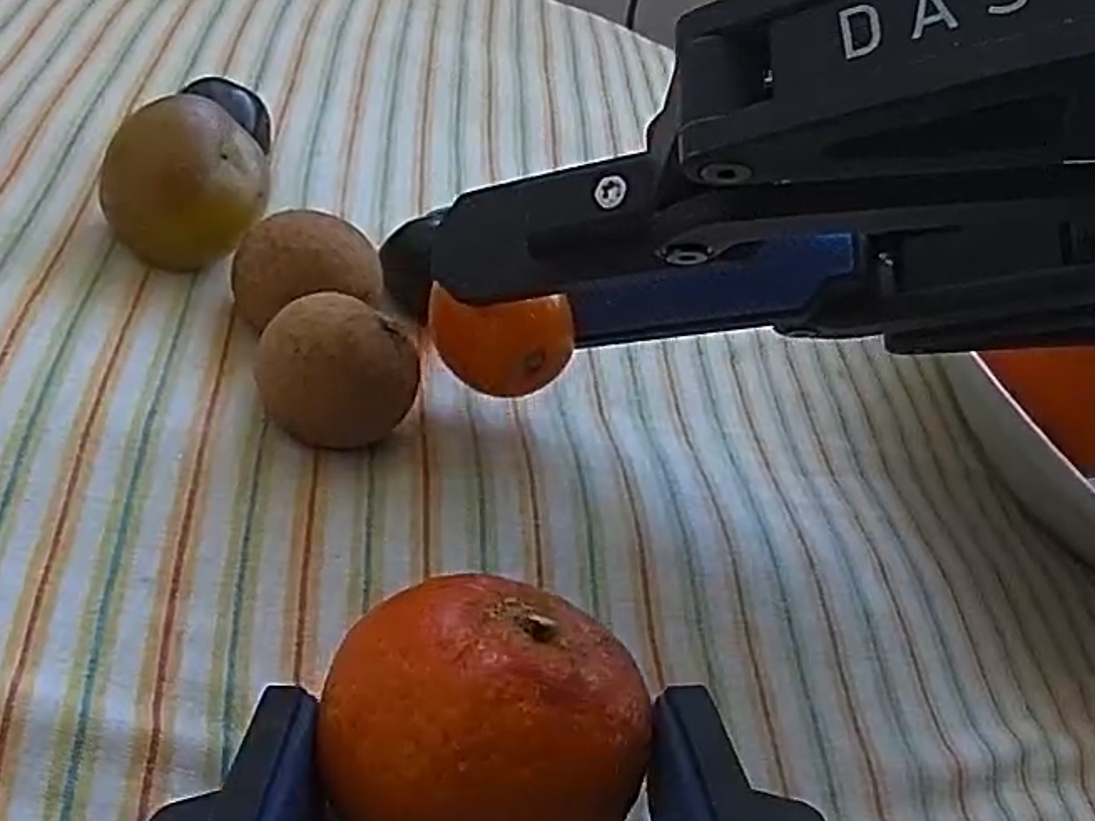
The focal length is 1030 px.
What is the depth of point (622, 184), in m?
0.135
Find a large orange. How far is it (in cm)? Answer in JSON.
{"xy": [483, 714], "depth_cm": 10.4}
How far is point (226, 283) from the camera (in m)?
0.195
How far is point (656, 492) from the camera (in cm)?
18.8
